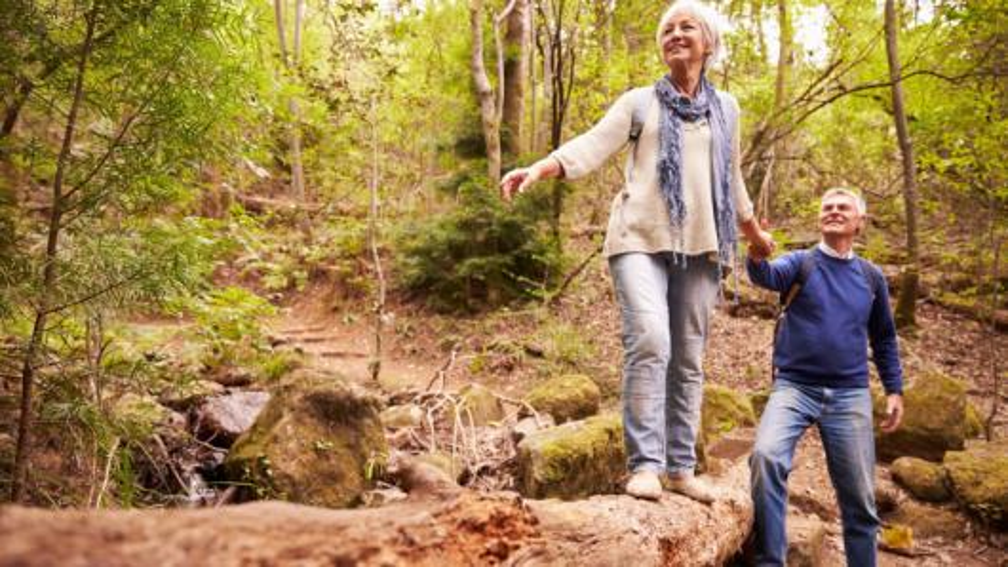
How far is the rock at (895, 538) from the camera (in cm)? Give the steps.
Endpoints: (879, 538), (914, 538)
Physical size ~ 27.8 cm
Size in pixels = 914 - 879 = 35 px
Focal length ~ 600 px
Depth = focal length * physical size / size in pixels = 600 * 27.8 / 35 = 476.6 cm
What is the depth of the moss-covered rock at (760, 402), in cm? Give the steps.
Endpoints: (766, 389), (755, 418)
Physical size ~ 40.3 cm
Size in pixels = sqrt((766 - 755)**2 + (418 - 389)**2) = 31 px
Depth = focal length * physical size / size in pixels = 600 * 40.3 / 31 = 780.0 cm
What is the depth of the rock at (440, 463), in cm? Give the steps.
Endpoints: (418, 453), (459, 476)
Physical size ~ 36.3 cm
Size in pixels = sqrt((459 - 418)**2 + (476 - 453)**2) = 47 px
Depth = focal length * physical size / size in pixels = 600 * 36.3 / 47 = 463.4 cm
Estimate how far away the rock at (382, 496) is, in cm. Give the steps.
Endpoints: (362, 502), (407, 494)
Physical size ~ 32.4 cm
Size in pixels = sqrt((407 - 362)**2 + (502 - 494)**2) = 46 px
Depth = focal length * physical size / size in pixels = 600 * 32.4 / 46 = 422.6 cm
